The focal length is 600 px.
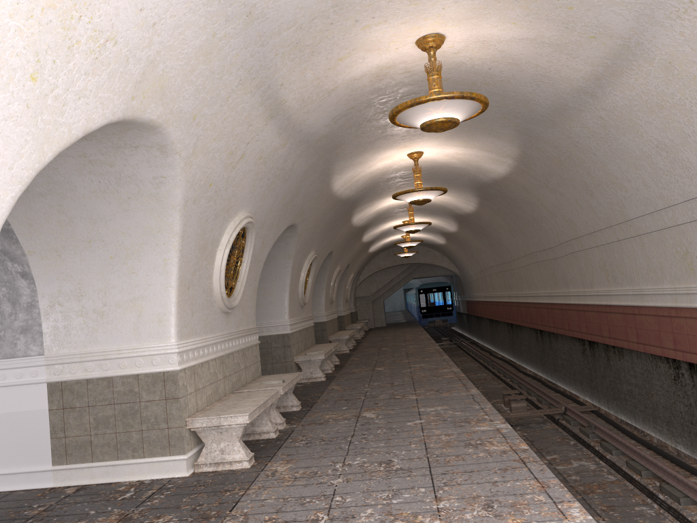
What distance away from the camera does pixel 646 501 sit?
688 cm

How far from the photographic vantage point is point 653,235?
308 inches

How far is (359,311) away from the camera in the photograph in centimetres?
3173

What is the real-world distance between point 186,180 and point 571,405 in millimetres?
9546

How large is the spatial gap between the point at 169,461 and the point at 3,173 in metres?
3.44

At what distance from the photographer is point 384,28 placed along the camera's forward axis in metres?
5.68

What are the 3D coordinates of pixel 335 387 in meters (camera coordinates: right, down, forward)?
(-0.23, 2.19, 10.53)

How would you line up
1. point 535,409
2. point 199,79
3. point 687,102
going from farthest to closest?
point 535,409, point 687,102, point 199,79

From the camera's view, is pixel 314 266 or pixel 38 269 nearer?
pixel 38 269

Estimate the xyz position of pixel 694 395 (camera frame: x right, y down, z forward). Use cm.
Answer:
(435, 169, 760)

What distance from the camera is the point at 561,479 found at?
793 cm

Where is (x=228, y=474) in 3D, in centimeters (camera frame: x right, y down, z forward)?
(-109, 193, 550)

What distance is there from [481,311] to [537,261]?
37.0ft

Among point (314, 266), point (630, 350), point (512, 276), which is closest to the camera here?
point (630, 350)

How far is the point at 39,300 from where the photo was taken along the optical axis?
18.9ft

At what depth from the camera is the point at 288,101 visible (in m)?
6.15

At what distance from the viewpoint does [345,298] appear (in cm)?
2475

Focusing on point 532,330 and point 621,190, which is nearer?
point 621,190

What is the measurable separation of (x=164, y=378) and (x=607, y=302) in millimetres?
7469

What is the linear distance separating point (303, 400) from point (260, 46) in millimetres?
6013

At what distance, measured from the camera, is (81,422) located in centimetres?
570

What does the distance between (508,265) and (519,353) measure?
2.94m
